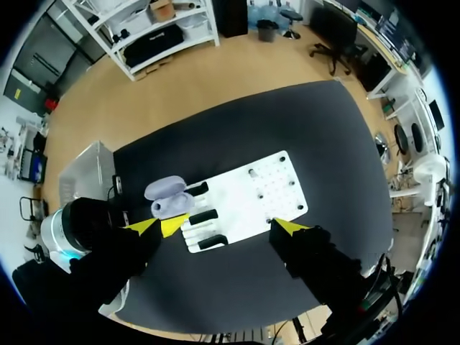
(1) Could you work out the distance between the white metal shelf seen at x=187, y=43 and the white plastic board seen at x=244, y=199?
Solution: Approximately 182.7 centimetres
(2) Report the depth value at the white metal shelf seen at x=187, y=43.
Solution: Approximately 128.5 centimetres
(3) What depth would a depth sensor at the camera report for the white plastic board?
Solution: Approximately 33.3 centimetres
